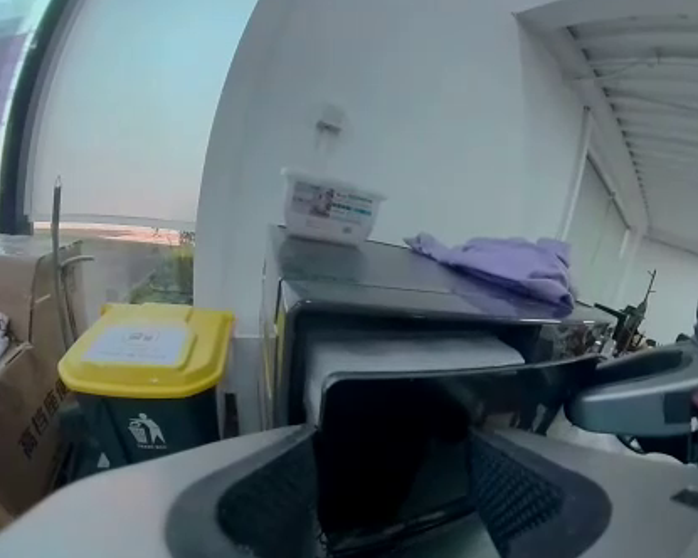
Under 7.2 inches from the camera, the panel at pixel (x=402, y=431)? Format: JSON
Answer: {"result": true}
The spot at (x=195, y=414) and the spot at (x=212, y=340): which of them is farther from the lens? Format: JSON
Answer: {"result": "spot at (x=212, y=340)"}
I want to know how far the spot at (x=589, y=192) is from the camera. Answer in inches. Format: JSON
Answer: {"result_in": 76.2}
